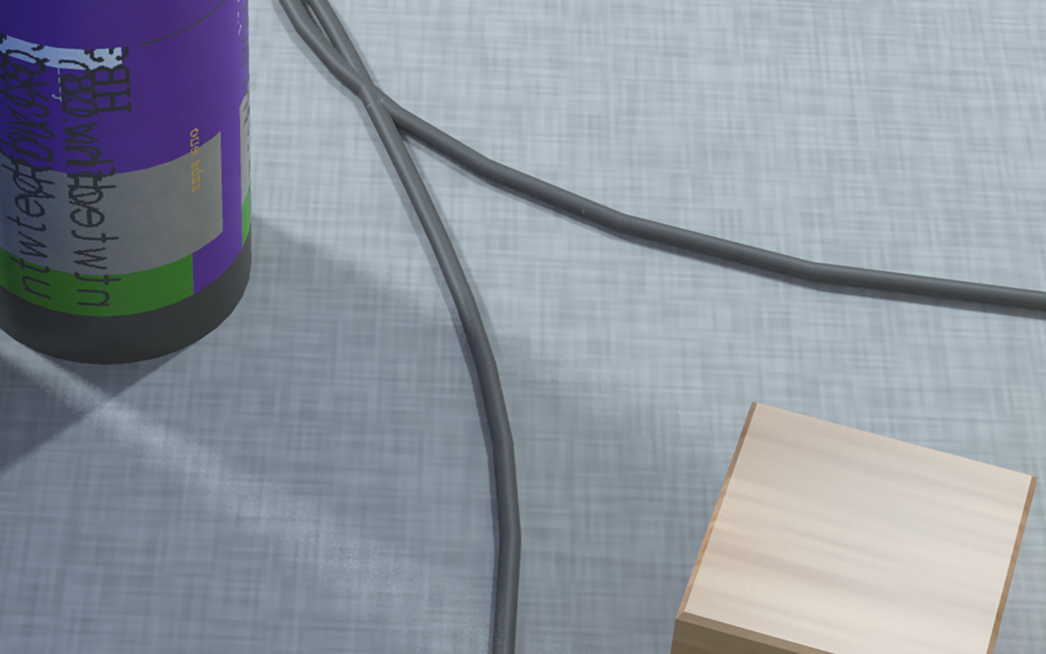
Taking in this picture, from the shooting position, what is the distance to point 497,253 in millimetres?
668

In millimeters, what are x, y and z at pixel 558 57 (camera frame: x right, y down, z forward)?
(8, -64, 715)

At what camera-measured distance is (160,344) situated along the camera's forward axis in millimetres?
639

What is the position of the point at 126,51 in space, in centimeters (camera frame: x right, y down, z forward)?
(-7.6, -5.3, 57.7)

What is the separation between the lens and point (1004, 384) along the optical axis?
65.0 centimetres

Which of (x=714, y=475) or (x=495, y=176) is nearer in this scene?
(x=714, y=475)

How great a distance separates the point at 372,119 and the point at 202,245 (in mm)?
80

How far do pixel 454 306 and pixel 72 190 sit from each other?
0.096 meters

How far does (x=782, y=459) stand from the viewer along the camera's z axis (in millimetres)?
558

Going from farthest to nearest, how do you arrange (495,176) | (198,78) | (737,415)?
(495,176)
(737,415)
(198,78)

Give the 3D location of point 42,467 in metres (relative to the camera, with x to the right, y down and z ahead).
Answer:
(-0.099, 0.029, 0.619)

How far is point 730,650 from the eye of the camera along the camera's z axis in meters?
0.534

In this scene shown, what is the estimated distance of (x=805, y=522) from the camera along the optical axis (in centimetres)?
54.8

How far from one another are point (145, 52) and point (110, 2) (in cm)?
1.5

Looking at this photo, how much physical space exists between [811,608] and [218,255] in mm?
166

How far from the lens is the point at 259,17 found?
719 millimetres

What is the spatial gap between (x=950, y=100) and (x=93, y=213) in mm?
218

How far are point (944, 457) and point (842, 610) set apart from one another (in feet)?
0.141

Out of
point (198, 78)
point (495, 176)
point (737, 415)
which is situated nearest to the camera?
point (198, 78)

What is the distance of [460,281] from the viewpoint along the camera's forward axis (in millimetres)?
656

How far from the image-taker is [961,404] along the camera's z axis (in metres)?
0.645

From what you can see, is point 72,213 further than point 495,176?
No

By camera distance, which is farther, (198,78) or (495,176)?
(495,176)
